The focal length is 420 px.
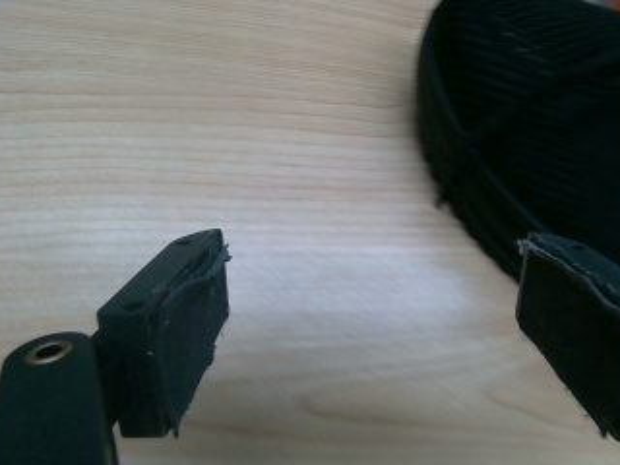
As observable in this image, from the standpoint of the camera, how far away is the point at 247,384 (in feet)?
0.51

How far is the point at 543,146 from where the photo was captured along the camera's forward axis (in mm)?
237

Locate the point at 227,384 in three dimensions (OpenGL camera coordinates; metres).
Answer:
(-0.029, -0.054, -0.152)

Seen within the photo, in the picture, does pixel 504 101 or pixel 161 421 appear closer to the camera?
pixel 161 421

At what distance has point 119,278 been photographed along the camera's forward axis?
0.525 feet

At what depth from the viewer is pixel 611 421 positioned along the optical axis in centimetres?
7.1

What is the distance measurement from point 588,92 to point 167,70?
9.63 inches

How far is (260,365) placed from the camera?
0.16m

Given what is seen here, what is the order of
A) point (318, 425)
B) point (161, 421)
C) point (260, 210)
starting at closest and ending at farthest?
1. point (161, 421)
2. point (318, 425)
3. point (260, 210)

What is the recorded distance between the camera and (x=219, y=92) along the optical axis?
27.1cm

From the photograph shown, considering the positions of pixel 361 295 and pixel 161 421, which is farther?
pixel 361 295

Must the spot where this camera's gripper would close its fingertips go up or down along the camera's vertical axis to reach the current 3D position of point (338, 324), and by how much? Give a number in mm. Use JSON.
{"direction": "down", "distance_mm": 35}

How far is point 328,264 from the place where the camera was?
0.22 meters

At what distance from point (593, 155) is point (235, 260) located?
20.4 centimetres

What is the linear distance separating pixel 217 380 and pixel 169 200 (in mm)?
84

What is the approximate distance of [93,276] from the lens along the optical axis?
157 millimetres

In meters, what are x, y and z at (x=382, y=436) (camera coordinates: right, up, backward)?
(0.030, -0.083, -0.169)

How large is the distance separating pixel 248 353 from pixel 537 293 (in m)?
0.11

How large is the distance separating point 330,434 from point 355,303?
0.07 meters

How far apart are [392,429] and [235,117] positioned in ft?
0.64

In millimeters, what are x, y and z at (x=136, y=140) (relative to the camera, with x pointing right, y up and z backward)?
(-83, 44, -206)

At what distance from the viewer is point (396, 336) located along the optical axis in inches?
8.27

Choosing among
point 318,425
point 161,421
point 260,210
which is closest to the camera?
point 161,421

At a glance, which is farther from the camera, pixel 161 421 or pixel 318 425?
pixel 318 425

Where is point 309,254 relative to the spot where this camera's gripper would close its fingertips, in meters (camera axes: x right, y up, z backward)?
(-0.016, -0.004, -0.104)

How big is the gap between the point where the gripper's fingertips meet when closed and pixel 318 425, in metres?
0.08

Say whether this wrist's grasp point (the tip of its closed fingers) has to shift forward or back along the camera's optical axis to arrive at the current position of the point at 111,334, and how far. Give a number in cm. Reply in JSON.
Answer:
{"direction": "back", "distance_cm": 4.3}
